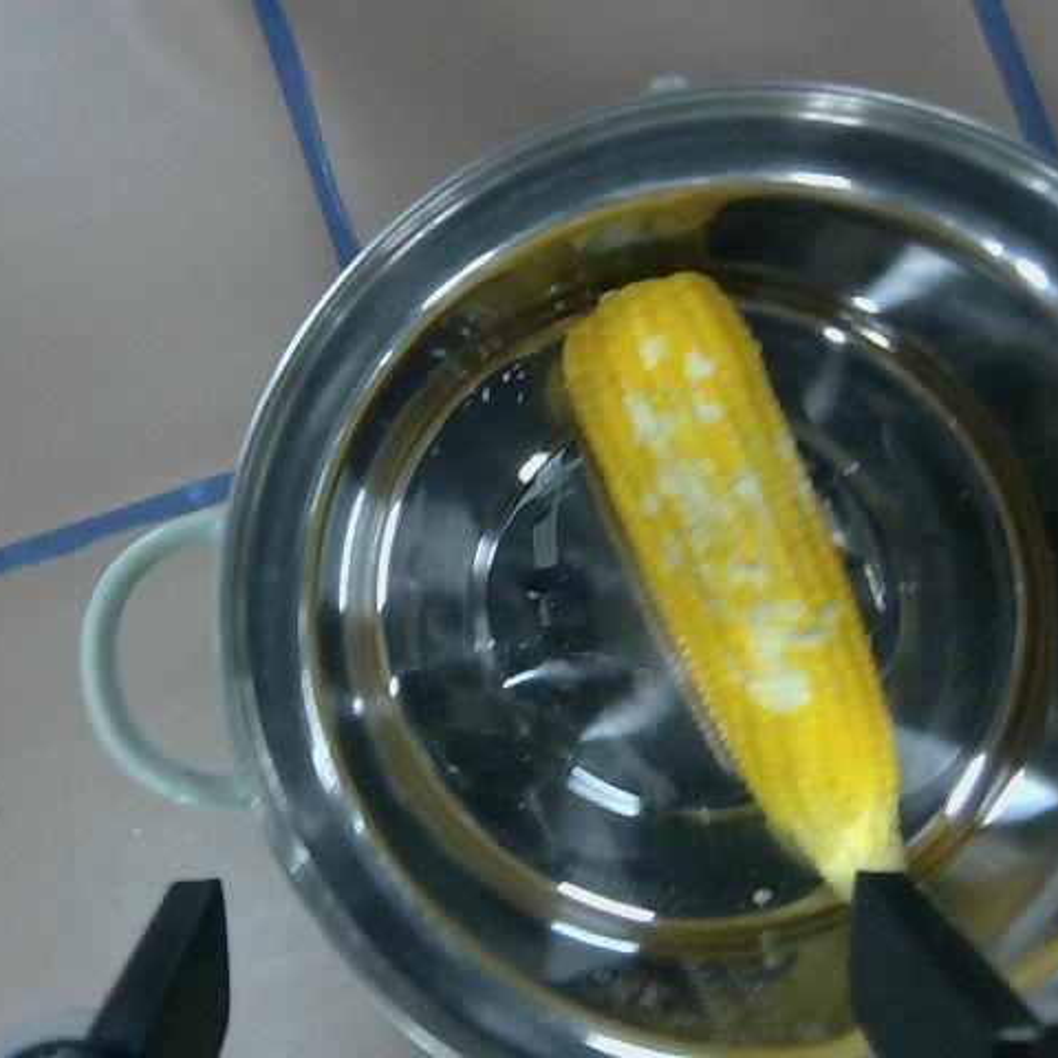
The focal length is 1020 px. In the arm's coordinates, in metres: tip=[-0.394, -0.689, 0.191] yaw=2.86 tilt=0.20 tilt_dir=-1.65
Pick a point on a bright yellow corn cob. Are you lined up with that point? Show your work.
Bright yellow corn cob: pixel (693, 452)
Going straight down, the gripper lands at: (518, 768)
Error right in the image ~ 0.045 m
Error up in the image ~ 0.085 m
Image right, in the arm's axes = (cos(yaw), sin(yaw)) = (cos(2.86), sin(2.86)) = (-0.961, 0.278)
Image up, in the arm's axes = (-sin(yaw), cos(yaw)) = (-0.278, -0.961)
Move = error right * image right + error up * image up = 0.045 * (-0.961, 0.278) + 0.085 * (-0.278, -0.961) = (-0.067, -0.069) m
New position = tip + move = (-0.394, -0.689) + (-0.067, -0.069) = (-0.461, -0.758) m
Distance to move = sqrt((-0.067)**2 + (-0.069)**2) = 0.096 m
Lined up (within 0.02 m)? 0.096 >= 0.02, so no
